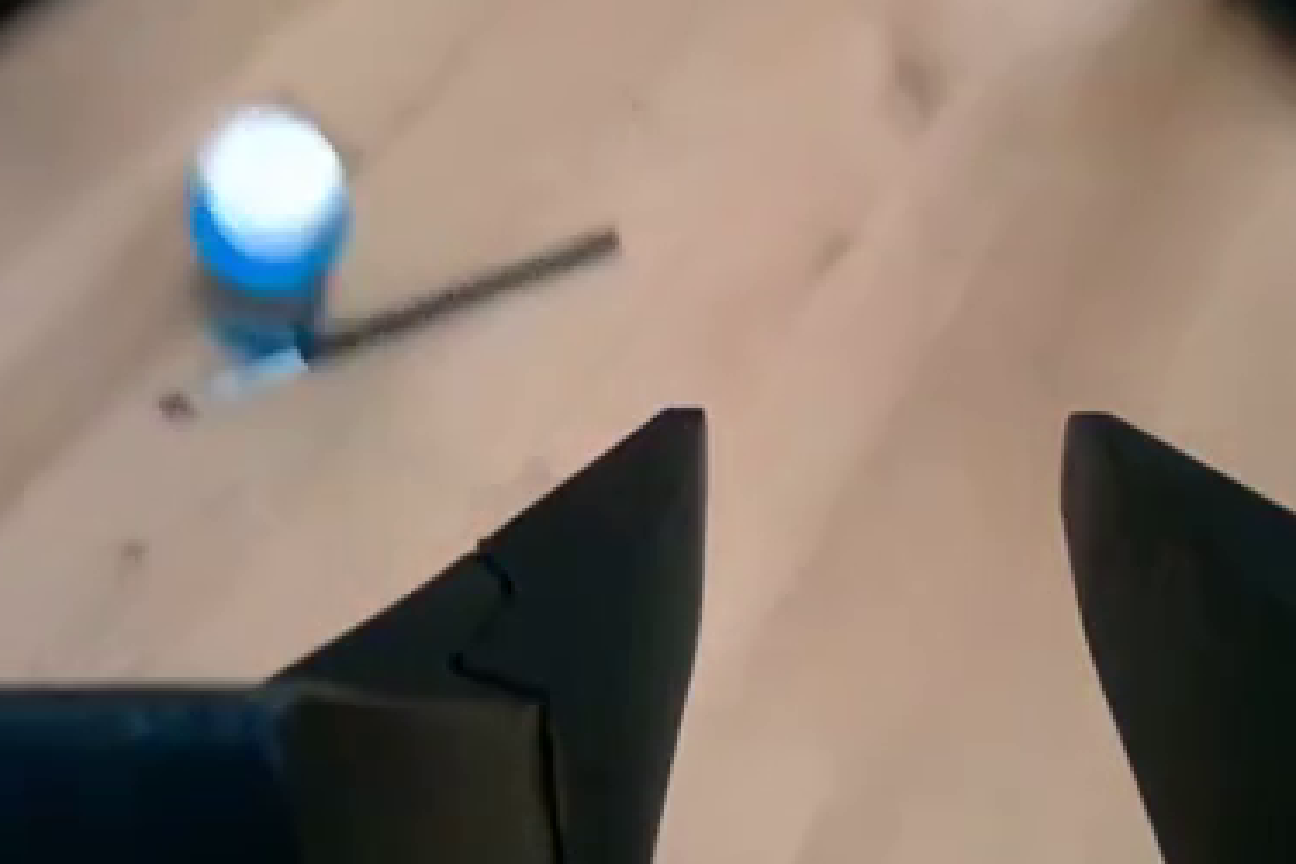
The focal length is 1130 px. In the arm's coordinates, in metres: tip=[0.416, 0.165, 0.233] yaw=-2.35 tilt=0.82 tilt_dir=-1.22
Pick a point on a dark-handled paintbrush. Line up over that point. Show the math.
Dark-handled paintbrush: pixel (357, 333)
Where the gripper would land: (475, 610)
Error right in the image ≈ -0.041 m
Error up in the image ≈ 0.075 m
Image right, in the arm's axes = (cos(yaw), sin(yaw)) = (cos(-2.35), sin(-2.35)) = (-0.703, -0.711)
Image up, in the arm's axes = (-sin(yaw), cos(yaw)) = (0.711, -0.703)
Move = error right · image right + error up · image up = -0.041 · (-0.703, -0.711) + 0.075 · (0.711, -0.703) = (0.082, -0.024) m
New position = tip + move = (0.416, 0.165) + (0.082, -0.024) = (0.498, 0.141) m
Distance to move = √(0.082² + (-0.024)²) = 0.085 m
Lined up to begin with (within 0.02 m)? 0.085 ≥ 0.02, so no
